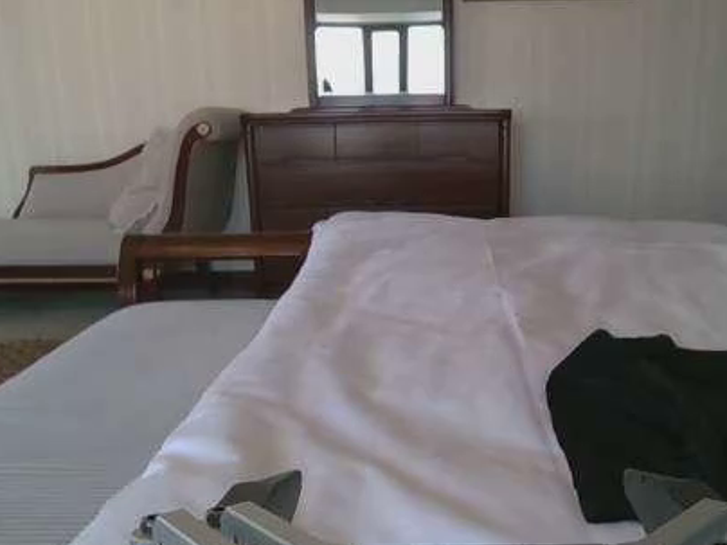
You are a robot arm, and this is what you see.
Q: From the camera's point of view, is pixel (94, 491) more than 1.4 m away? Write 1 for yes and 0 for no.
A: 0
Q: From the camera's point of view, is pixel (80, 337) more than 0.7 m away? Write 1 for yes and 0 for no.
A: 1
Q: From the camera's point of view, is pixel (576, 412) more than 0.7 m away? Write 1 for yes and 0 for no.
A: 0
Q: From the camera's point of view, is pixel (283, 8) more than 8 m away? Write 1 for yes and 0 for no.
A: 0
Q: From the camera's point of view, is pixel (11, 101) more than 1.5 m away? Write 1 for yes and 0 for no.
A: 1
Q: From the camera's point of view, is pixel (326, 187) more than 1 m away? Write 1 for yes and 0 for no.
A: 1
